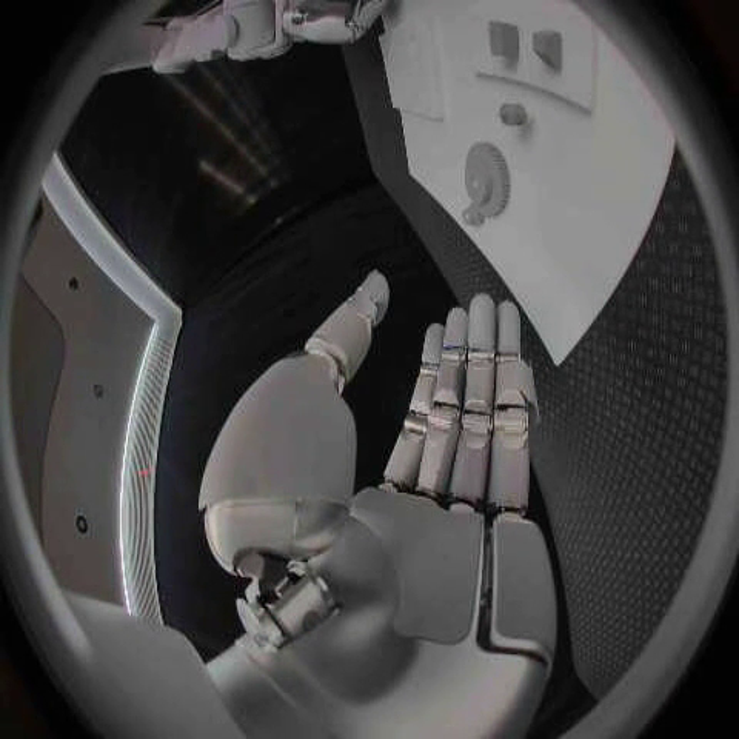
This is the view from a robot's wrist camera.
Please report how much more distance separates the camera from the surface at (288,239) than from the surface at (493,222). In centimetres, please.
Roughly 133.9 centimeters farther from the camera.

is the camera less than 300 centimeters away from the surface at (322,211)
Yep.

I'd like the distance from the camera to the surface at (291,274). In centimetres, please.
Its depth is about 135.0 centimeters.

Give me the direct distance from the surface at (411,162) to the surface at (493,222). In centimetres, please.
Just about 25.0 centimeters.

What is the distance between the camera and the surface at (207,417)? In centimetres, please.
106.0 centimeters.

